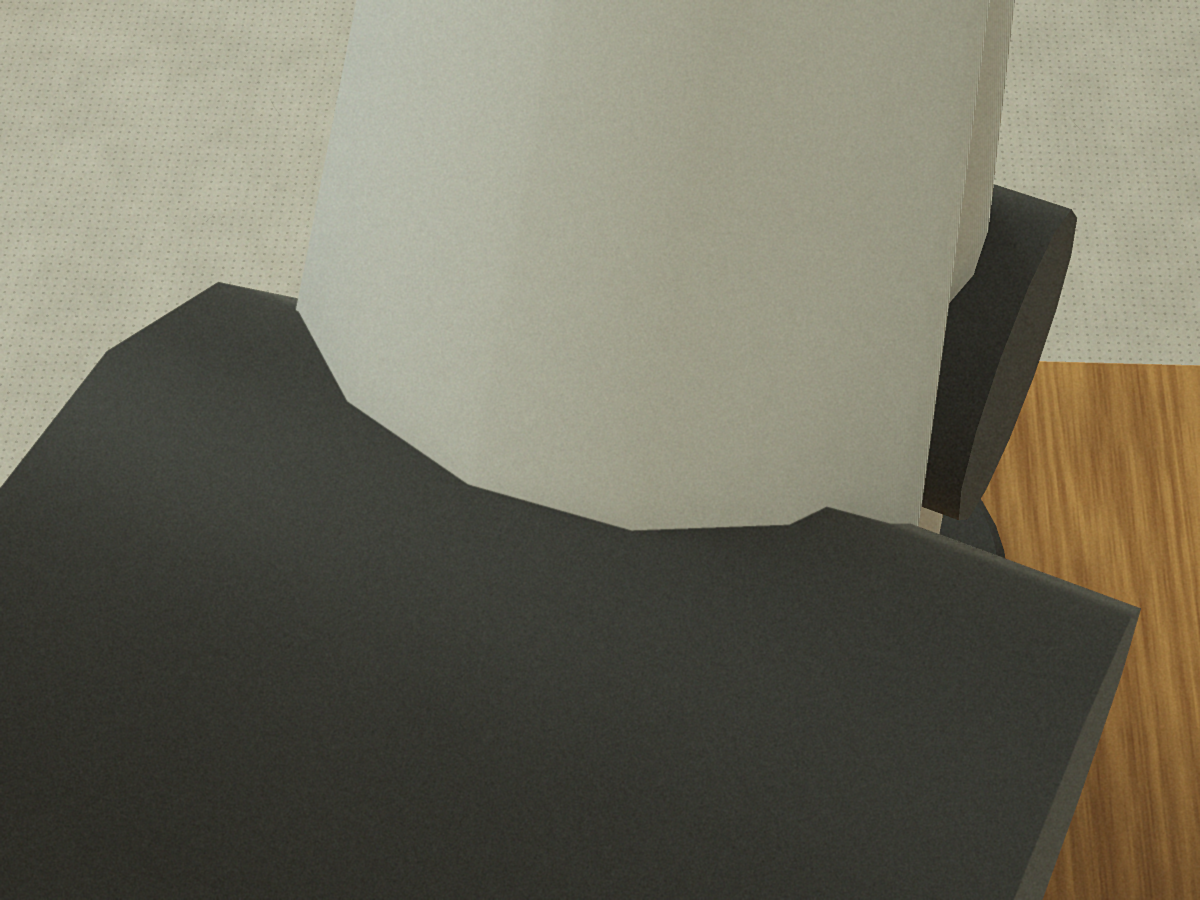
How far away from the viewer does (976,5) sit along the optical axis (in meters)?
0.287

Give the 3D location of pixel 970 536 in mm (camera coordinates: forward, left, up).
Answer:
(867, -140, -33)

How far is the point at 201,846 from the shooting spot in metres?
0.231

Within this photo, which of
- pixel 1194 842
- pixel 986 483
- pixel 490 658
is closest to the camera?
pixel 490 658

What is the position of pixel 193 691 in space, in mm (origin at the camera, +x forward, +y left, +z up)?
(235, 42, -25)

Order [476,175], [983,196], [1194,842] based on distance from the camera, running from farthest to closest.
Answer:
[1194,842], [983,196], [476,175]

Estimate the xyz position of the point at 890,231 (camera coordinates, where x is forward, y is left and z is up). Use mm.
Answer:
(265, -34, 25)

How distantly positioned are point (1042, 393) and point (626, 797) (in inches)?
29.62

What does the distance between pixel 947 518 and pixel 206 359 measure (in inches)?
25.15

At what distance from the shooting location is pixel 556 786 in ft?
0.739

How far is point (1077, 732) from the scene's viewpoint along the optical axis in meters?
0.226

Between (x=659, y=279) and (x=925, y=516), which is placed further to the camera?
(x=925, y=516)

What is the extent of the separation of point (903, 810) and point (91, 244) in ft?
6.388

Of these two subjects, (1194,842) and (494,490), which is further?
(1194,842)

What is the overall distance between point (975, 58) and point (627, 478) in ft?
0.269

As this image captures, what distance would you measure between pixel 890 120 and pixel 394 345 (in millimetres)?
64

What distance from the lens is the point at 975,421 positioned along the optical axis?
685 mm

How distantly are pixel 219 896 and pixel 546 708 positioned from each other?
0.126 feet

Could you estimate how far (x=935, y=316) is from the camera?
28.0 centimetres

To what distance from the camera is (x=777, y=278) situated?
0.833 feet

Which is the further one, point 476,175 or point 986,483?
point 986,483

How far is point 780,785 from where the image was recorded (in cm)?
22.3

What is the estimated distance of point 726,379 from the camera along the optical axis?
250 millimetres
